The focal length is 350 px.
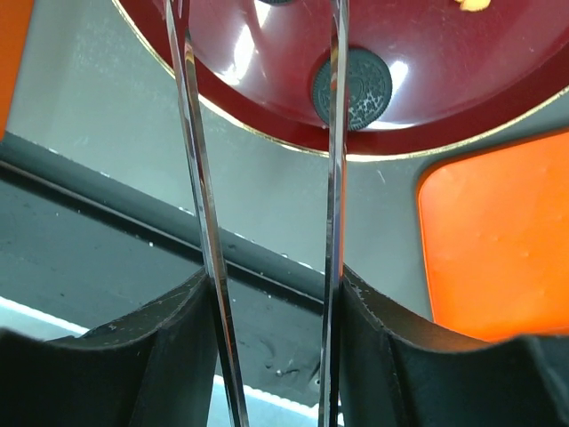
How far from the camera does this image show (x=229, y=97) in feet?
0.674

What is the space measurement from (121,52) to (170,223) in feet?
0.411

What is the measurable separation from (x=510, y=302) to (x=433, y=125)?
0.176 metres

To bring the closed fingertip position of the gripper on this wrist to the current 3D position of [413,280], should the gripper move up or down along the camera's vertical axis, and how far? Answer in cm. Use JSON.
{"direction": "down", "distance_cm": 3.2}

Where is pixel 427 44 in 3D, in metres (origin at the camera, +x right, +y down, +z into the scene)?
(0.081, -0.098, 0.196)

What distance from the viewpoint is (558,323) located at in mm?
295

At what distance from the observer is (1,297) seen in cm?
30.0

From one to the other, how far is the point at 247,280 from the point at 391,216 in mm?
127

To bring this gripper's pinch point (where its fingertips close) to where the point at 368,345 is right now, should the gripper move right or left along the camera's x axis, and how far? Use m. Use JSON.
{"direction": "right", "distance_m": 0.023}

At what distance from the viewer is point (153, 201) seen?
0.265m

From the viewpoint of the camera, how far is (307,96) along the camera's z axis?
0.698 feet

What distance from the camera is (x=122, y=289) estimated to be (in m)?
0.292

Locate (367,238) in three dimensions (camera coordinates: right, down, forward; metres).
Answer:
(0.063, 0.017, 0.265)

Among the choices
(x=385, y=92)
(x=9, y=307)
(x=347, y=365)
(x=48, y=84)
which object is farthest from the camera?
(x=9, y=307)

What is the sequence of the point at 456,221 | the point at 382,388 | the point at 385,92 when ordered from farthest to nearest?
1. the point at 456,221
2. the point at 385,92
3. the point at 382,388

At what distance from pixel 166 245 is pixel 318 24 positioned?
19.3 cm

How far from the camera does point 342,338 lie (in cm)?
10.9

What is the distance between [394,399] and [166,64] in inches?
7.35

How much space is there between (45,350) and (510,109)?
233 millimetres

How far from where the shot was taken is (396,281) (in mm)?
283

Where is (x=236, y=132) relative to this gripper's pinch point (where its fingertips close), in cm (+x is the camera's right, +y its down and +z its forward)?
(-2.8, -7.6, 8.0)

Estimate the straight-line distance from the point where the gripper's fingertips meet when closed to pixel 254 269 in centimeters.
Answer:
15.1

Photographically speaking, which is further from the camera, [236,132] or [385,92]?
[236,132]

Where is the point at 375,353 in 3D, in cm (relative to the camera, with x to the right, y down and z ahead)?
(1.9, 2.9, 7.3)

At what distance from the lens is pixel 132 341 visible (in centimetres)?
6.1

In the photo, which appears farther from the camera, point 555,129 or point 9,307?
point 9,307

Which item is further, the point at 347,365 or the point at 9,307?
the point at 9,307
